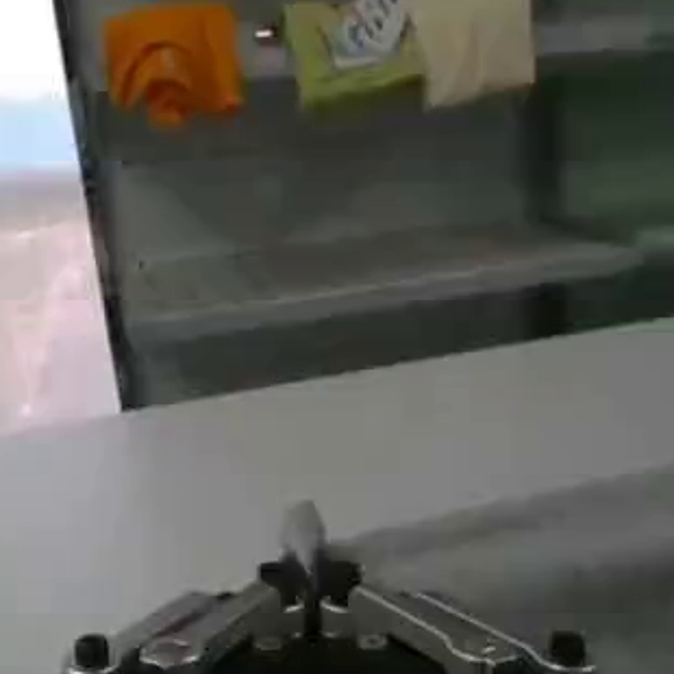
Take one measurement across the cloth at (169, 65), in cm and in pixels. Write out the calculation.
Actual span ~ 18.0 cm
Edge pixels: (107, 71), (237, 59)
Span in the image = sqrt((237 - 107)**2 + (71 - 59)**2) = 131 px
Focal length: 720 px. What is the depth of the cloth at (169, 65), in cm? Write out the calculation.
Depth = focal length * actual span / span in the image = 720 * 18.0 / 131 = 98.9 cm
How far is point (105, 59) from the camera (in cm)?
98.4
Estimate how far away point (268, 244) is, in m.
1.481
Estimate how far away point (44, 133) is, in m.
1.516
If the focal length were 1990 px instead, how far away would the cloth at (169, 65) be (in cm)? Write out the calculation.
Depth = focal length * actual span / span in the image = 1990 * 18.0 / 131 = 273.4 cm
